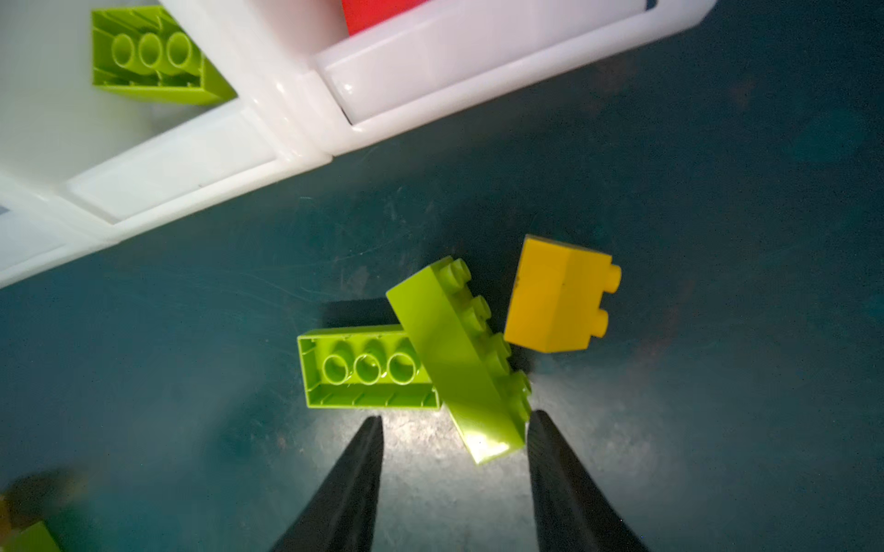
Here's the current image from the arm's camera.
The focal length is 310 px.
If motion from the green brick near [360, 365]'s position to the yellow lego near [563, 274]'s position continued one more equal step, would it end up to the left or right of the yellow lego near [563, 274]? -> right
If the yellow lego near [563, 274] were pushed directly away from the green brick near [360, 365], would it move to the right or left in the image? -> right
